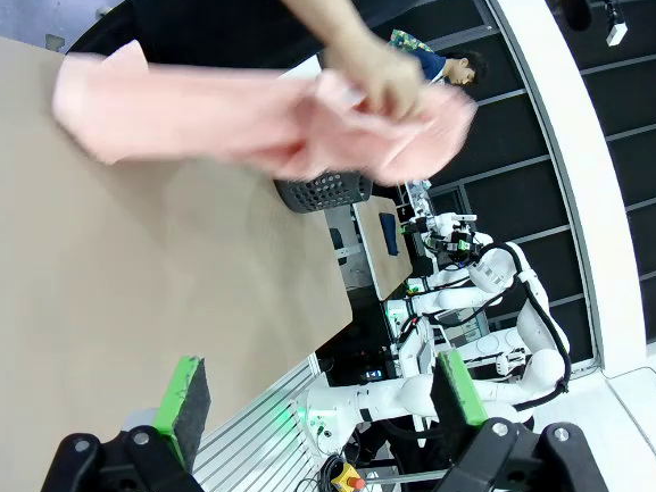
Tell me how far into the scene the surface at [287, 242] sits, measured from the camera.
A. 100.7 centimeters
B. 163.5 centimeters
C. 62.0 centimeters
A
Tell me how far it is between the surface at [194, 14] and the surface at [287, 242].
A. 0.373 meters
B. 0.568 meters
B
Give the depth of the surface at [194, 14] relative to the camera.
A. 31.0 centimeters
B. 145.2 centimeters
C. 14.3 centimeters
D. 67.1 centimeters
D
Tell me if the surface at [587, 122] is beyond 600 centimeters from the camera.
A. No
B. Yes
A
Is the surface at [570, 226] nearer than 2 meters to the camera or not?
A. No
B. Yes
A
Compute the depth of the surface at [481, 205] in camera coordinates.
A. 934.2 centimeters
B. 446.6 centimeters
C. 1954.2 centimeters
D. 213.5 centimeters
B
